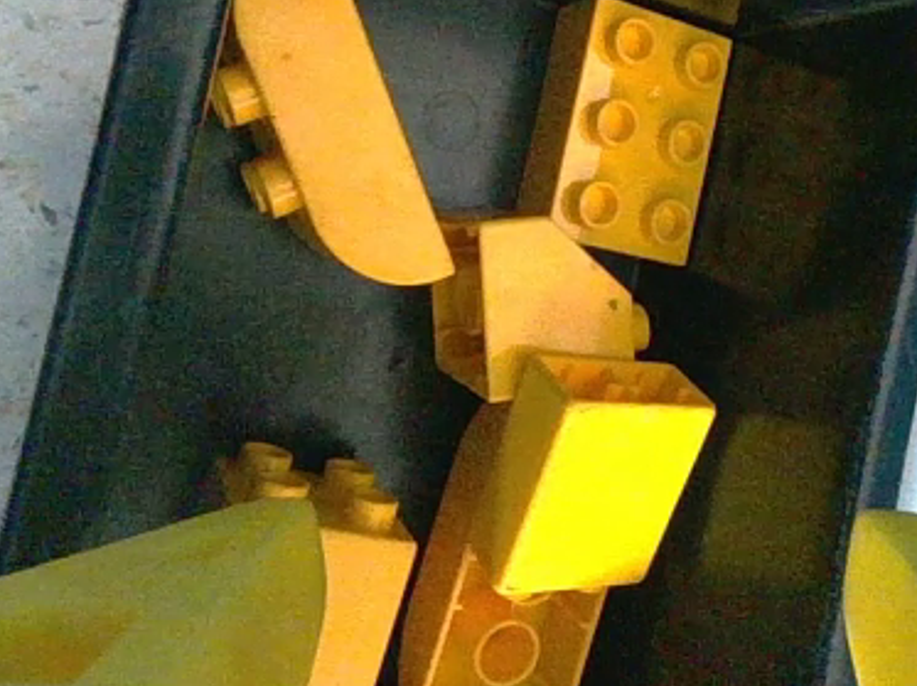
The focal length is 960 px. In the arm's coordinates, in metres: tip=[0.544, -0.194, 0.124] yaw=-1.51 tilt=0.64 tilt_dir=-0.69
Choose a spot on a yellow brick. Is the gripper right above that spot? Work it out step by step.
Yellow brick: pixel (633, 84)
Going straight down, the gripper lands at: (345, 373)
Gap right in the picture ≈ 0.052 m
Gap up in the picture ≈ 0.057 m
Picture right, in the arm's axes = (cos(yaw), sin(yaw)) = (cos(-1.51), sin(-1.51)) = (0.061, -0.998)
Picture up, in the arm's axes = (-sin(yaw), cos(yaw)) = (0.998, 0.061)
Move = gap right × picture right + gap up × picture up = 0.052 × (0.061, -0.998) + 0.057 × (0.998, 0.061) = (0.060, -0.048) m
Target = tip + move = (0.544, -0.194) + (0.060, -0.048) = (0.604, -0.242) m
Length of the move = √(0.060² + (-0.048)²) = 0.077 m
Lined up (within 0.02 m)? 0.077 ≥ 0.02, so no
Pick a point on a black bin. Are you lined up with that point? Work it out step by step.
Black bin: pixel (207, 330)
Going straight down, the gripper lands at: (345, 373)
Gap right in the picture ≈ -0.025 m
Gap up in the picture ≈ 0.011 m
Picture right, in the arm's axes = (cos(yaw), sin(yaw)) = (cos(-1.51), sin(-1.51)) = (0.061, -0.998)
Picture up, in the arm's axes = (-sin(yaw), cos(yaw)) = (0.998, 0.061)
Move = gap right × picture right + gap up × picture up = -0.025 × (0.061, -0.998) + 0.011 × (0.998, 0.061) = (0.009, 0.026) m
Target = tip + move = (0.544, -0.194) + (0.009, 0.026) = (0.553, -0.168) m
Length of the move = √(0.009² + 0.026²) = 0.028 m
Lined up (within 0.02 m)? 0.028 ≥ 0.02, so no
